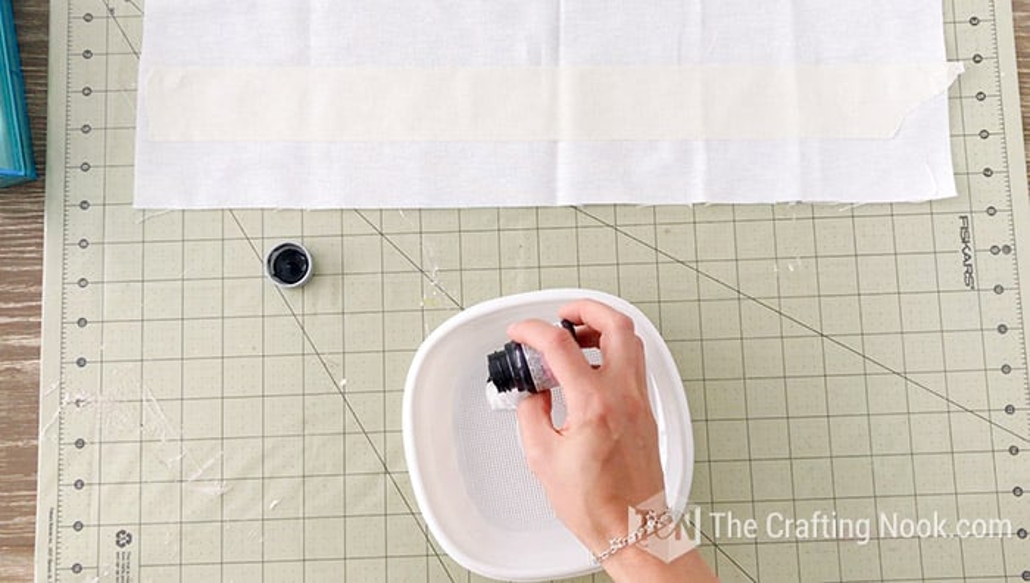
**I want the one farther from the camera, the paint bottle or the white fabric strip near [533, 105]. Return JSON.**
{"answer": "white fabric strip"}

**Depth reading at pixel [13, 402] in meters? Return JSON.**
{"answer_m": 0.898}

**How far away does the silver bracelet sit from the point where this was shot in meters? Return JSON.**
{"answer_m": 0.717}

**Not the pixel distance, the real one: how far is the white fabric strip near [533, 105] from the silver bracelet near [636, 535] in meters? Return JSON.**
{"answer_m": 0.342}

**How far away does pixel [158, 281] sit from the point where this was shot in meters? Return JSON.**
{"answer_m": 0.911}

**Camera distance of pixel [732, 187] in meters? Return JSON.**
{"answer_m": 0.920}

